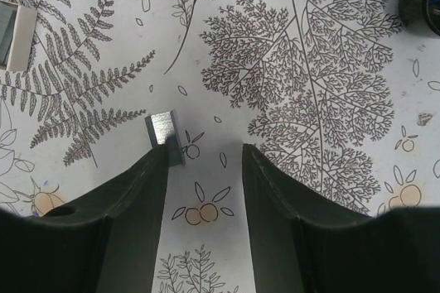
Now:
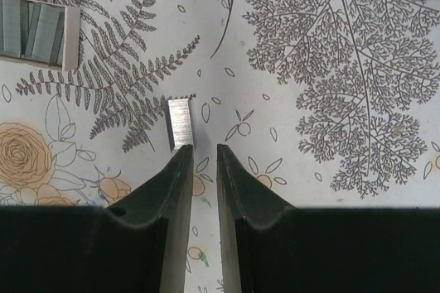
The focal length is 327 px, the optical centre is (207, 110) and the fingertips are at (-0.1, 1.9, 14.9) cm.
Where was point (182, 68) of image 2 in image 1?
[134, 81]
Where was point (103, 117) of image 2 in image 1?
[47, 125]
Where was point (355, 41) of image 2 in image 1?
[310, 71]
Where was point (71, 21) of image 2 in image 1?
[24, 21]
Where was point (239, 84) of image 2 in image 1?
[191, 103]
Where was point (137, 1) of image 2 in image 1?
[95, 10]
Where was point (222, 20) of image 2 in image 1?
[179, 37]
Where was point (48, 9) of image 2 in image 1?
[2, 7]
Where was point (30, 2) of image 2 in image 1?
out of view
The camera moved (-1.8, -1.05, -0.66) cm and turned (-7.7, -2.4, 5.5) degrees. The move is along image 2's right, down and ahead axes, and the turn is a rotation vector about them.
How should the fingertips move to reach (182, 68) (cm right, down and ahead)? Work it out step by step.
Same point in image 1: (134, 81)
Lens distortion: small
With the camera's turn undone = (134, 81) rotated by (7.7, 2.4, -5.5) degrees = (142, 43)
Shift in x = 142 - 182 = -40 px
Pixels from centre = 142 - 207 = -65 px
Depth = (focal length * move right - pixels from centre * move ahead) / shift = (327 * (-1.8) - (-65) * (-0.66)) / (-40) = (-588.6 - 42.9) / (-40) = -631.5 / (-40) = 15.8 cm
Right of the camera = (x - centre x) * depth / focal length = (182 - 207) * 15.8 / 327 = -1.2 cm
Down from the camera = (y - centre y) * depth / focal length = (68 - 110) * 15.8 / 327 = -2.0 cm
Offset = (right, down, depth) - fingertips = (-1.2, -2.0, 15.8) - (-0.1, 1.9, 14.9) = (-1.1, -3.9, 0.9) cm
Between the fingers? no
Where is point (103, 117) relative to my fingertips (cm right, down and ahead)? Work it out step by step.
Same point in image 1: (47, 125)
Lens distortion: small
With the camera's turn undone = (47, 125) rotated by (7.7, 2.4, -5.5) degrees = (64, 96)
Shift in x = 64 - 103 = -39 px
Pixels from centre = 64 - 207 = -143 px
Depth = (focal length * move right - pixels from centre * move ahead) / shift = (327 * (-1.8) - (-143) * (-0.66)) / (-39) = (-588.6 - 94.38) / (-39) = -682.98 / (-39) = 17.5 cm
Right of the camera = (x - centre x) * depth / focal length = (103 - 207) * 17.5 / 327 = -5.6 cm
Down from the camera = (y - centre y) * depth / focal length = (117 - 110) * 17.5 / 327 = 0.4 cm
Offset = (right, down, depth) - fingertips = (-5.6, 0.4, 17.5) - (-0.1, 1.9, 14.9) = (-5.5, -1.5, 2.6) cm
Between the fingers? no
